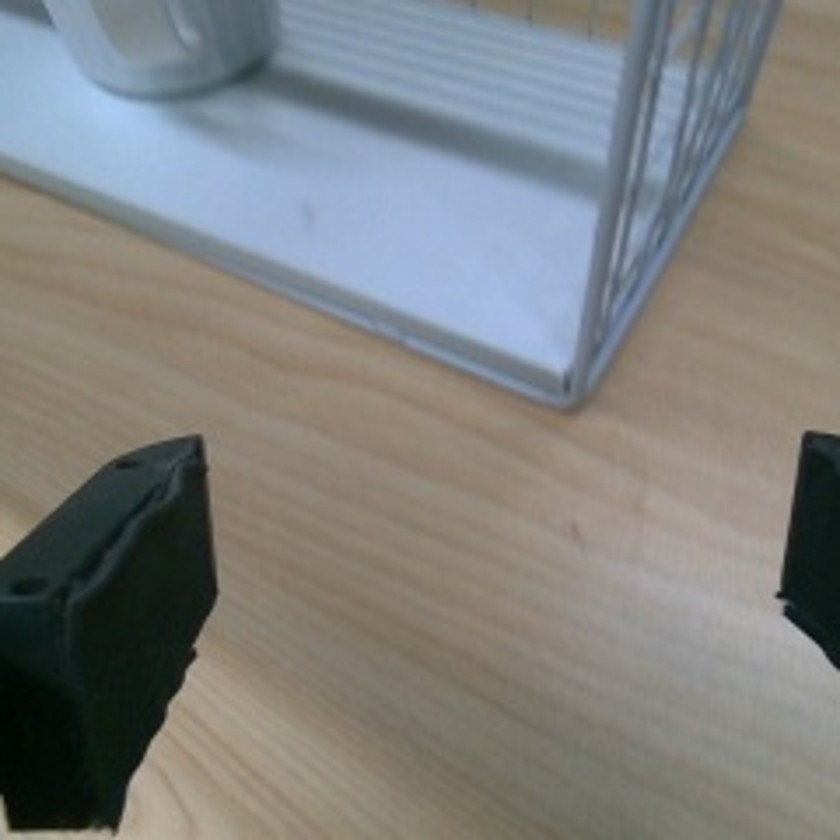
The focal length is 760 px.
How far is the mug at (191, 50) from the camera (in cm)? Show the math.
Real span ≈ 7.4 cm
Opposite edges: (68, 50), (274, 50)
Span in the image = 274 − 68 = 206 px
Distance = focal length × real span ÷ span in the image = 760 × 7.4 ÷ 206 = 27.3 cm
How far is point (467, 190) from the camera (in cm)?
24.1
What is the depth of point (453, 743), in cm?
16.4
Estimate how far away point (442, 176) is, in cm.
24.5
